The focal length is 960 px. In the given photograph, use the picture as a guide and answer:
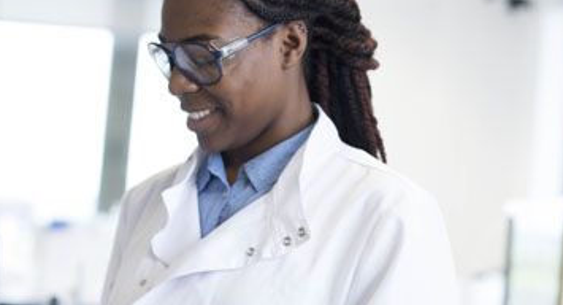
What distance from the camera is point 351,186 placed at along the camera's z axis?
115 centimetres

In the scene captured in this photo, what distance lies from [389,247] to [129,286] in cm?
36

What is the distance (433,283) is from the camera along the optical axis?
42.0 inches

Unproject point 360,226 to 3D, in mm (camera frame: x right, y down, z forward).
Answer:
(91, 85, 1106)

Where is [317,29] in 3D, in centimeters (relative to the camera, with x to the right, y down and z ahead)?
(5, -16, 123)

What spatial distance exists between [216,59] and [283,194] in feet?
0.60

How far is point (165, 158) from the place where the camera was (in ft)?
7.33

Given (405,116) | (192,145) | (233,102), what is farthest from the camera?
(405,116)

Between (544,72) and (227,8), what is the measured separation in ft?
17.6

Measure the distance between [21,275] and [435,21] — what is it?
118 inches

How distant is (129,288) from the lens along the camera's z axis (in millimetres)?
1225

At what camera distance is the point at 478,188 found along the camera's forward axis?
6.00 m

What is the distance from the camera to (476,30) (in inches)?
239

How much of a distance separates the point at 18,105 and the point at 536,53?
331 cm

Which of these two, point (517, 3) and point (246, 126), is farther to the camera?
point (517, 3)

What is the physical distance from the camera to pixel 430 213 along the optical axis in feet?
3.65

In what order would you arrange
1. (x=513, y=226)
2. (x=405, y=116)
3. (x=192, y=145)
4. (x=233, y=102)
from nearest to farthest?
1. (x=233, y=102)
2. (x=192, y=145)
3. (x=513, y=226)
4. (x=405, y=116)

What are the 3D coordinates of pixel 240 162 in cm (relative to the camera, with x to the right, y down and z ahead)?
(-5, 1, 125)

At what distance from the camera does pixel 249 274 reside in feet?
3.66

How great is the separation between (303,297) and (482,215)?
5068 mm

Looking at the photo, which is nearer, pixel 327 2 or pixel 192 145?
pixel 327 2

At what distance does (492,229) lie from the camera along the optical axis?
19.6 ft
